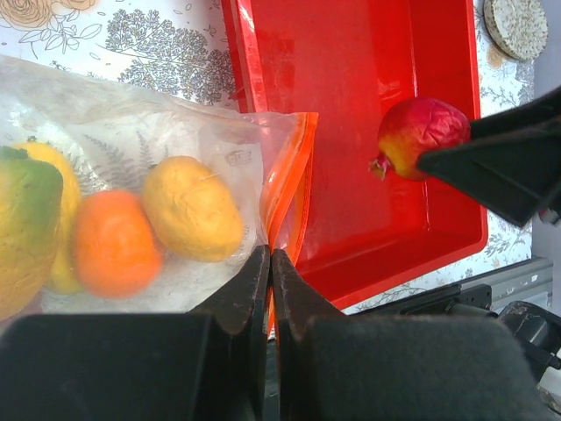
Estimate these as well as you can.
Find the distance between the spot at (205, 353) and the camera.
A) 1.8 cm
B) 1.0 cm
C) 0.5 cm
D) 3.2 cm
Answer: D
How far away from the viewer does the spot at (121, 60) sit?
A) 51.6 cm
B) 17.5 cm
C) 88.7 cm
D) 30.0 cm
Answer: D
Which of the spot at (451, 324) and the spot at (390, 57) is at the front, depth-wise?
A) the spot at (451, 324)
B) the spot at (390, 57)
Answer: A
